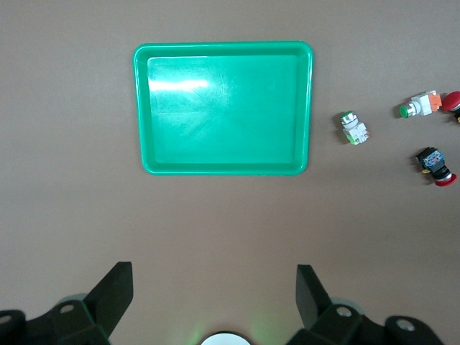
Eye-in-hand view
How broad is the green tray seen at (224, 107)?
A. 484 millimeters
B. 333 millimeters
B
